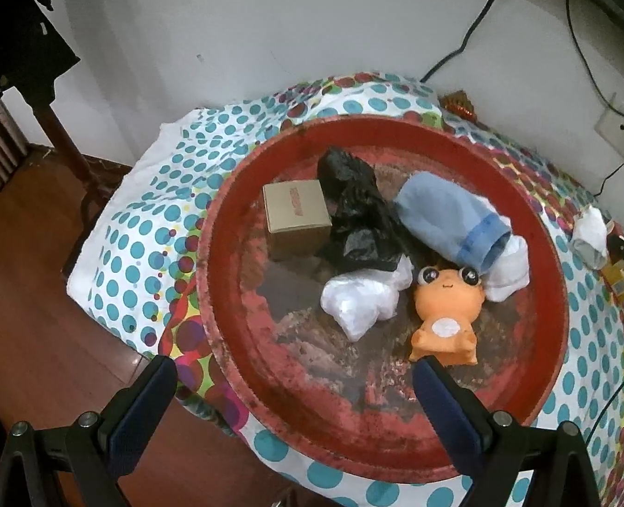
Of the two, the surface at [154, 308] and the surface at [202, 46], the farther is the surface at [202, 46].
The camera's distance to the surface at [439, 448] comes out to 154 millimetres.
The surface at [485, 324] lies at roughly 210 millimetres from the camera.
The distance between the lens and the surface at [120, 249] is 348 millimetres.
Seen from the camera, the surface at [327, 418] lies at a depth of 171 millimetres.
